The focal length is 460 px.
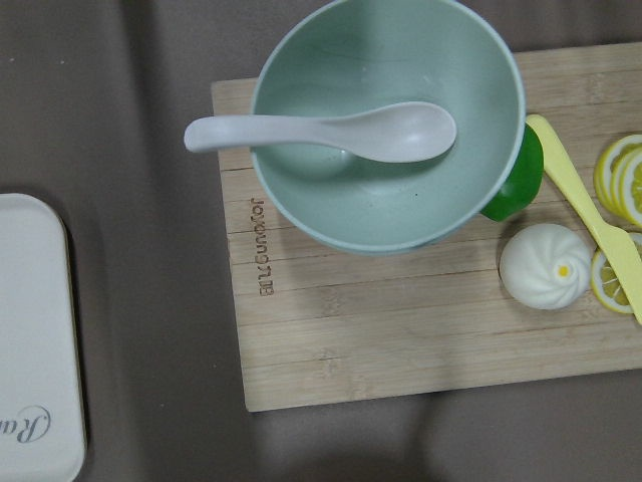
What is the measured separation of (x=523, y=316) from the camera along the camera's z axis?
1.126ft

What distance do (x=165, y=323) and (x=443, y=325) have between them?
20.7 cm

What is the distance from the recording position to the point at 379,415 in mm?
354

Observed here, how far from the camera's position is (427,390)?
0.344 meters

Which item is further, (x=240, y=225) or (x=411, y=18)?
(x=240, y=225)

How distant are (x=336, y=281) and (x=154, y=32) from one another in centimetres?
22.6

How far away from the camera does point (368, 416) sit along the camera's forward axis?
0.354 metres

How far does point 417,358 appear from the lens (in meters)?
0.342

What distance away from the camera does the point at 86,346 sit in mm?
348

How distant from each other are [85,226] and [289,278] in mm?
157

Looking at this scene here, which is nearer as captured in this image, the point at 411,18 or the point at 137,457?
the point at 411,18

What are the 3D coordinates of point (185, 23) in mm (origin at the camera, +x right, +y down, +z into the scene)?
(-101, -159, 341)

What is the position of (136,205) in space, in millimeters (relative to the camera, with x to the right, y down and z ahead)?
(-138, -25, 345)

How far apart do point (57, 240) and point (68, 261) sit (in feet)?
0.057

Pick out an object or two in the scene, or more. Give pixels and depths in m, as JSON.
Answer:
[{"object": "wooden board", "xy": [400, 301], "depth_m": 0.339}, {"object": "green bowl", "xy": [386, 206], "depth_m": 0.271}]

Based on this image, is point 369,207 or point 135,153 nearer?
point 369,207

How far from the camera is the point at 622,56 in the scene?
33.9 centimetres

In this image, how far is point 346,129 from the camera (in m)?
0.260
